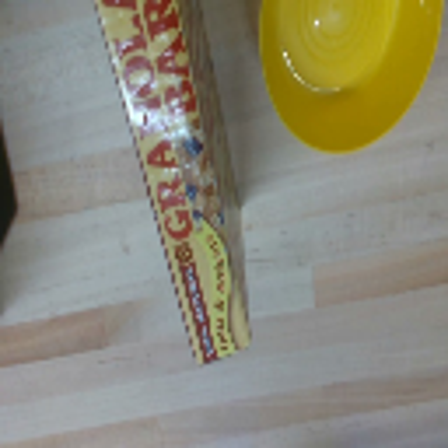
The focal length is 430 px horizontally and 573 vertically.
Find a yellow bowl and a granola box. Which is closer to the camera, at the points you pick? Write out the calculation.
Yellow bowl: at (351, 68), depth ≈ 31.5 cm
Granola box: at (183, 166), depth ≈ 18.6 cm
Compare the depths: 18.6 < 31.5
Closer to the camera: granola box
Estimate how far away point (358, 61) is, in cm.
31.4
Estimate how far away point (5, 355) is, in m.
0.40
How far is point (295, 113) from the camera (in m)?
0.30
